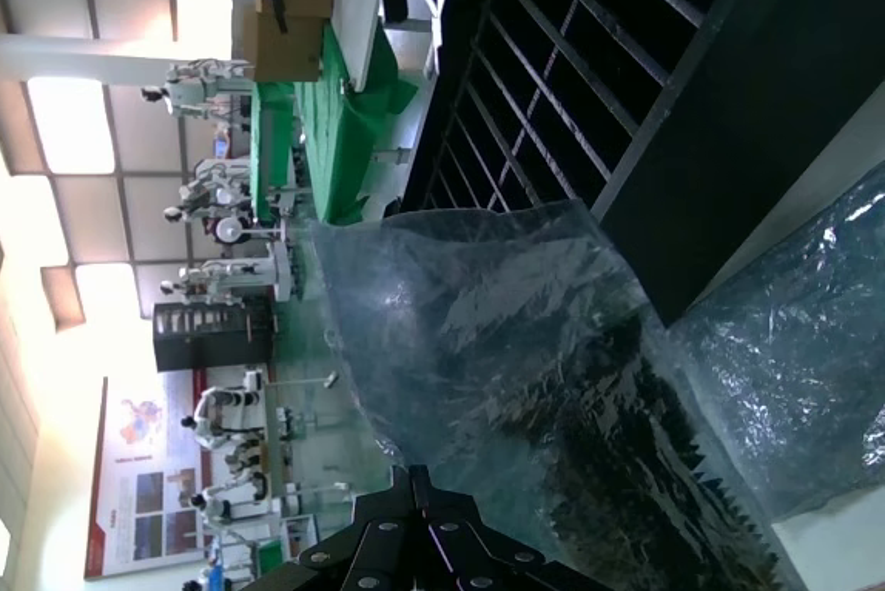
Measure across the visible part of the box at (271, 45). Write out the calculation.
True size ≈ 25.8 cm
Opposite edges: (243, 43), (321, 50)
Size in pixels = √((321 - 243)² + (50 - 43)²) = 78 px
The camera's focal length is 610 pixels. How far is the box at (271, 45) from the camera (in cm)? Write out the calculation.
Depth = focal length · true size / size in pixels = 610 · 25.8 / 78 = 201.8 cm
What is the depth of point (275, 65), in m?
1.95
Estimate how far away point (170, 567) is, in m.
7.12
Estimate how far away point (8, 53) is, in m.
5.65
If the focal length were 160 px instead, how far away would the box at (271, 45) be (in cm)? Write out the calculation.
Depth = focal length · true size / size in pixels = 160 · 25.8 / 78 = 52.9 cm
